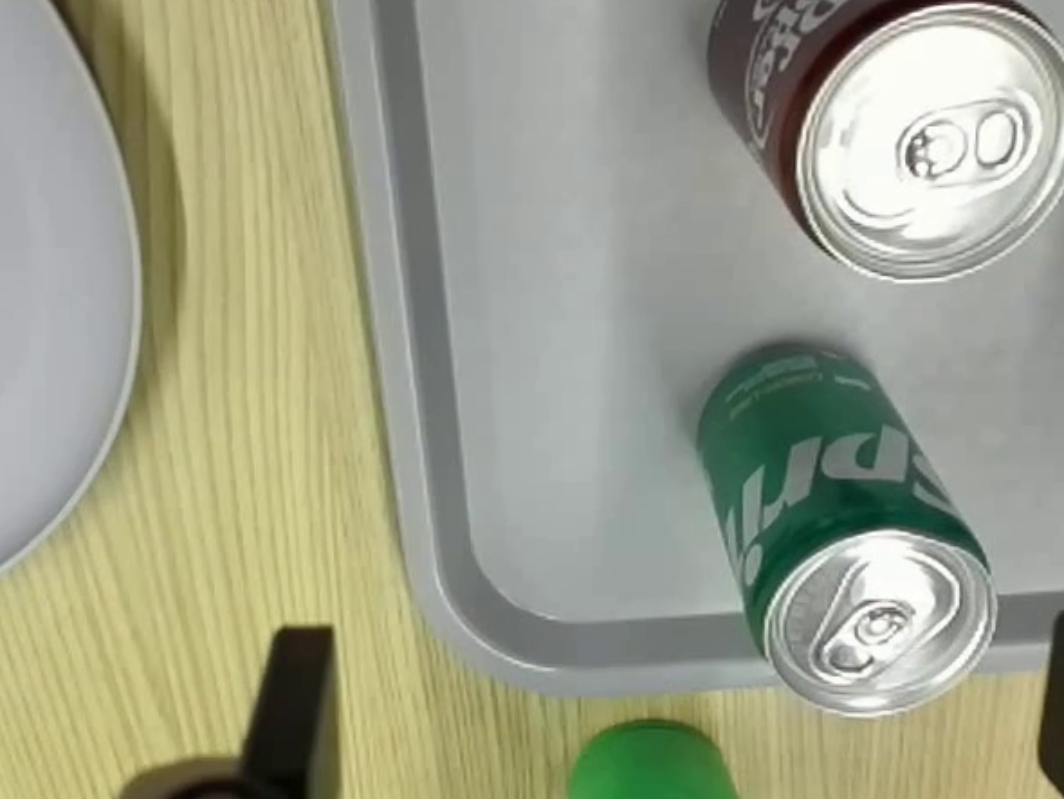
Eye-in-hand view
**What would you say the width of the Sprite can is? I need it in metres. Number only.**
0.053

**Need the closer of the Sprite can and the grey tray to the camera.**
Sprite can

